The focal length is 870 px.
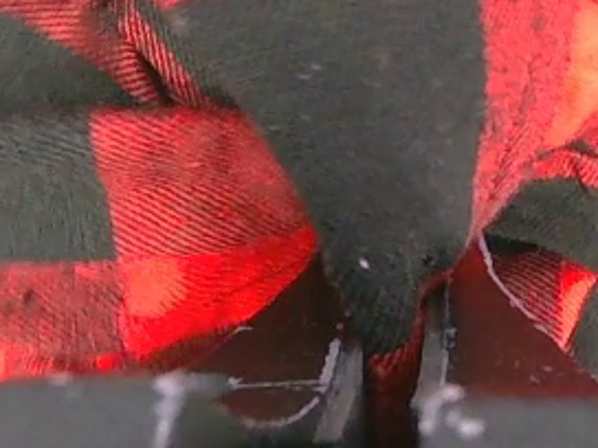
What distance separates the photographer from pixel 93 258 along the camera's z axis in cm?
12.1

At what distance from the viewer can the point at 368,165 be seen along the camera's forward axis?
0.104m

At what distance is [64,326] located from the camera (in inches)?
4.93

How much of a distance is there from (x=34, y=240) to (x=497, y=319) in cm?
6.3

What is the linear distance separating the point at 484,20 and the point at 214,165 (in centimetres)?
4.0

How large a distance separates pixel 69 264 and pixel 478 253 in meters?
0.054

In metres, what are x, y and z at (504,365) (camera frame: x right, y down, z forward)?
(0.019, 0.013, 0.080)

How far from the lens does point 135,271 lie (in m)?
0.121

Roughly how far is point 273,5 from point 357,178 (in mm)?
24

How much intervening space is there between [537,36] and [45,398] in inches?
3.73

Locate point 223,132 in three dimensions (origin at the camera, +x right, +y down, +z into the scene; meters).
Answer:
(-0.010, -0.012, 0.117)

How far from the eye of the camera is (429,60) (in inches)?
4.22

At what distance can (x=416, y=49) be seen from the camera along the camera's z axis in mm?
107

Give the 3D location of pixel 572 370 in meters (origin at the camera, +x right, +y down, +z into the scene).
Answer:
(0.025, 0.013, 0.078)

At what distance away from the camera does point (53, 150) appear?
119 millimetres

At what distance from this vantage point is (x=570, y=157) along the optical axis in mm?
132

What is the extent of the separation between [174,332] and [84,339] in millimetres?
12

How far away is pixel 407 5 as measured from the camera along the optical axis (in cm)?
10.8
